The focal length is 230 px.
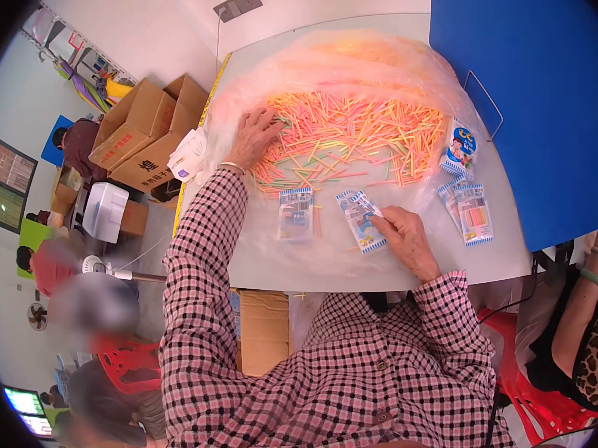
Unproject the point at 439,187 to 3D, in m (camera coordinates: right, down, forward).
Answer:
(0.240, -0.063, 0.337)

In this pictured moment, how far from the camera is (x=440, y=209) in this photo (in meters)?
0.336

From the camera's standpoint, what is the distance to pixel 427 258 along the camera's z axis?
0.280m

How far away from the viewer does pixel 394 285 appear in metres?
0.331

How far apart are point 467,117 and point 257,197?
43.1cm

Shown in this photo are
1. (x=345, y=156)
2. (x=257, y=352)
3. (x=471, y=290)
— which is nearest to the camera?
(x=345, y=156)

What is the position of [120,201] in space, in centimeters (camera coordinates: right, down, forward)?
(-129.8, -15.5, 128.1)

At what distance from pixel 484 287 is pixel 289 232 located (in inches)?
34.83

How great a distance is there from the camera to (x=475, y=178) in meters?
0.314

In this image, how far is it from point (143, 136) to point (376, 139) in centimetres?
77.8

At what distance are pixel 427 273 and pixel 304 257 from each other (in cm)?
19.8

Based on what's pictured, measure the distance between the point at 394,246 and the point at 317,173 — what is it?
0.216 m

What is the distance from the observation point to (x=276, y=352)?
51.3cm

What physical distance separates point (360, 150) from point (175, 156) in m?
0.440

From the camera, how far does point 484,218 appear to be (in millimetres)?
295

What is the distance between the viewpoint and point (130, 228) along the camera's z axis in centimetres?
142.0

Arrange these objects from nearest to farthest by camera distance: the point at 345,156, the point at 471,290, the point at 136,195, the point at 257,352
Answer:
the point at 345,156, the point at 257,352, the point at 471,290, the point at 136,195

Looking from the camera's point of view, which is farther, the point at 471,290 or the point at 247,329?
the point at 471,290

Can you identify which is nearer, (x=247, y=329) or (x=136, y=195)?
(x=247, y=329)

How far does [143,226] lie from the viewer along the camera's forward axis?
1556 millimetres

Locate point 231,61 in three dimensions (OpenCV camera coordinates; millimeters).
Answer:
(-271, -629, 697)

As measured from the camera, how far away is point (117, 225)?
1279 millimetres
